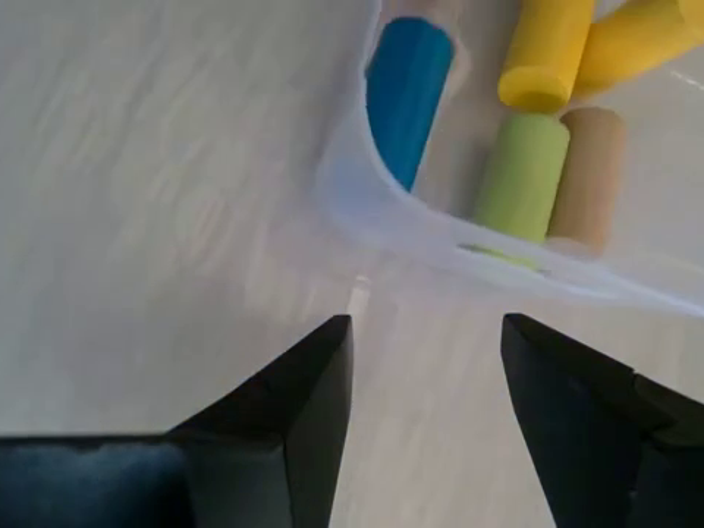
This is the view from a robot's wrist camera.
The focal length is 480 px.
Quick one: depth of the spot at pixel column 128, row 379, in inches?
6.4 in

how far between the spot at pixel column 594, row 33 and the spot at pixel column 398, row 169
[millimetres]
121 mm

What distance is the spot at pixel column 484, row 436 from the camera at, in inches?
7.9 in

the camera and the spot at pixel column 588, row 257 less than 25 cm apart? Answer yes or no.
yes

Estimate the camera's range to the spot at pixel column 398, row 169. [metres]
0.163 m

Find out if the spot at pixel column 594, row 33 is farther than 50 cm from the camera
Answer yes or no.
no

